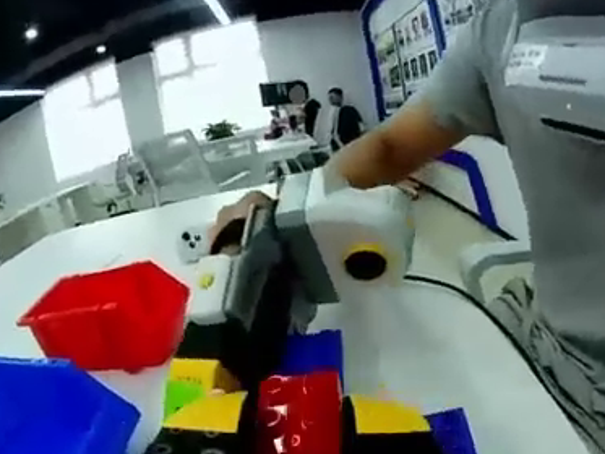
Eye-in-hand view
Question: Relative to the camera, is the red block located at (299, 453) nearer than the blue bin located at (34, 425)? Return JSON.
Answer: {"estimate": true}

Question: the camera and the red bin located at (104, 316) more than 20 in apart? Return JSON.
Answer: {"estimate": false}

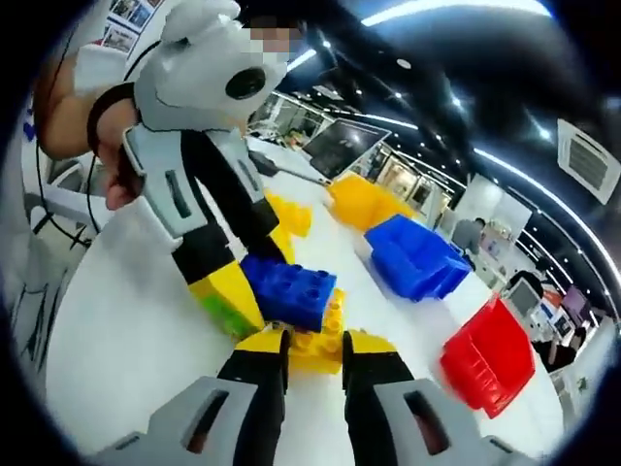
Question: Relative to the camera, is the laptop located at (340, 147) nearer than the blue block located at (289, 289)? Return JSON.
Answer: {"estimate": false}

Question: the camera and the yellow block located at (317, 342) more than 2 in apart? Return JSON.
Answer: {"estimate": true}

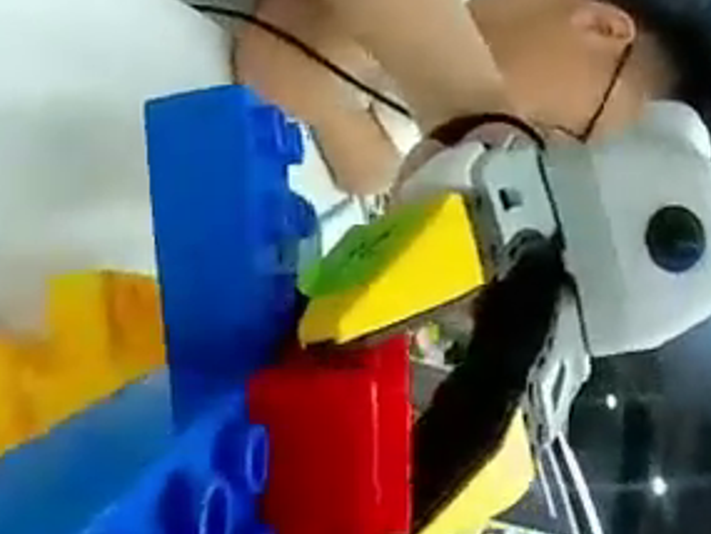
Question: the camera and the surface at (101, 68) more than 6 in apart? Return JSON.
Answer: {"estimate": true}

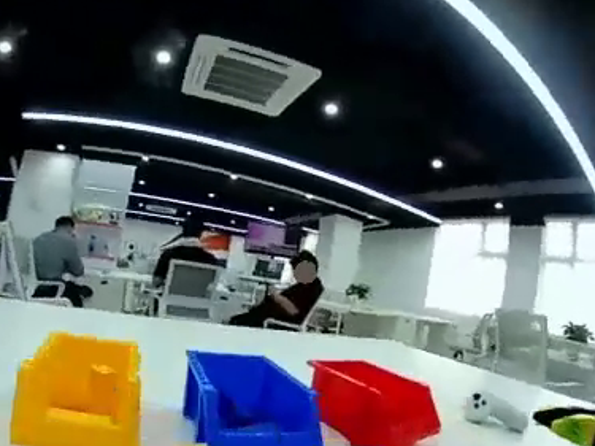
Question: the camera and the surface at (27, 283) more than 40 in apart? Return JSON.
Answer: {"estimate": true}

